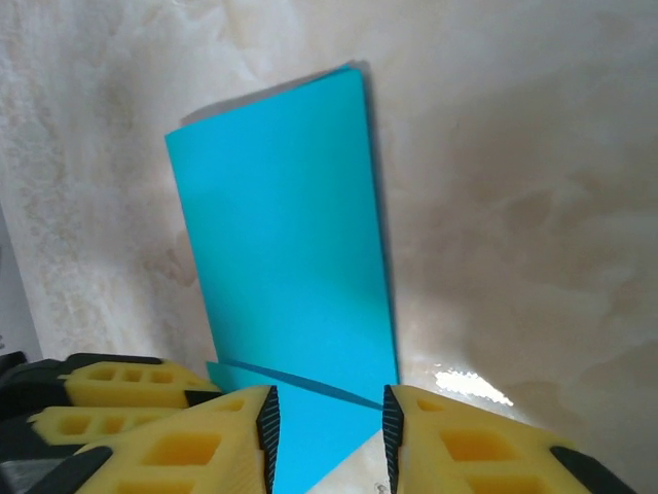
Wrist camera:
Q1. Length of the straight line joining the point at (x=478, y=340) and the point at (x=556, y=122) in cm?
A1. 5.0cm

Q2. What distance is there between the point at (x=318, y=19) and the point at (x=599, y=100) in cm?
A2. 7.3cm

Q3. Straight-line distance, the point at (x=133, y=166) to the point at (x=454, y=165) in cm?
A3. 18.1cm

